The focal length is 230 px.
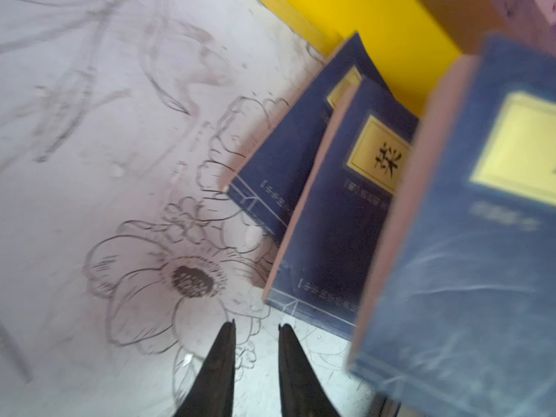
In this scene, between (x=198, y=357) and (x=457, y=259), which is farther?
(x=198, y=357)

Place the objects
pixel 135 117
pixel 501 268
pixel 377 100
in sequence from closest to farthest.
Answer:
pixel 501 268, pixel 135 117, pixel 377 100

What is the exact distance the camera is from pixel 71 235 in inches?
3.90

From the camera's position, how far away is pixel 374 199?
147 millimetres

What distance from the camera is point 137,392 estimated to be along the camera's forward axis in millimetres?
109

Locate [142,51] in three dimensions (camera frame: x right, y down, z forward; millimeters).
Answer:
(-73, -79, 118)

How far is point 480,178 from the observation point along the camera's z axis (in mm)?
91

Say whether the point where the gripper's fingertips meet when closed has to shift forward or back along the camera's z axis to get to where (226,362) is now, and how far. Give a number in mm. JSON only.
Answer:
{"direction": "back", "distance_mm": 23}

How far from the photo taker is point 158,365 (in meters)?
0.114

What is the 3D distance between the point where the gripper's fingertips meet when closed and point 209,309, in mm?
43

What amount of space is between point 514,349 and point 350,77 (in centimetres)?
14.9

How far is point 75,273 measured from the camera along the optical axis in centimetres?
9.9

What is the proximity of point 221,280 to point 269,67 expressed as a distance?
13.2 cm

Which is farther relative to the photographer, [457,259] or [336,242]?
[336,242]

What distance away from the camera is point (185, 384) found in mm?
119

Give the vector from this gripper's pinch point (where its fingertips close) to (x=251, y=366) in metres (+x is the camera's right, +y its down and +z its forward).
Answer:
(-0.006, 0.037, 0.043)

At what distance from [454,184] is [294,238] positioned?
7.1 centimetres

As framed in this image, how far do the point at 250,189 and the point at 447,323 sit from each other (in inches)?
4.01

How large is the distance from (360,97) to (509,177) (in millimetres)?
75

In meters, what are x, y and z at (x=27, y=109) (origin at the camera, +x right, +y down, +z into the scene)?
(-0.112, -0.041, 0.093)

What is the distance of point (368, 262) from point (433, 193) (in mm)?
63

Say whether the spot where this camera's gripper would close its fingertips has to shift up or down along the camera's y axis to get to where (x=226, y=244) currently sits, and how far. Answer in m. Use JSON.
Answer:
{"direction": "up", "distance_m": 0.030}

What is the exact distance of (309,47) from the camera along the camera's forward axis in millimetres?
174

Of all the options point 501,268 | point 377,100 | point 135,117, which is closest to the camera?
point 501,268

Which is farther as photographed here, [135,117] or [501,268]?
[135,117]

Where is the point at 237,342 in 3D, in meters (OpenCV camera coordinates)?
(-0.024, 0.072, 0.134)

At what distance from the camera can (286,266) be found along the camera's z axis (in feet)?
0.420
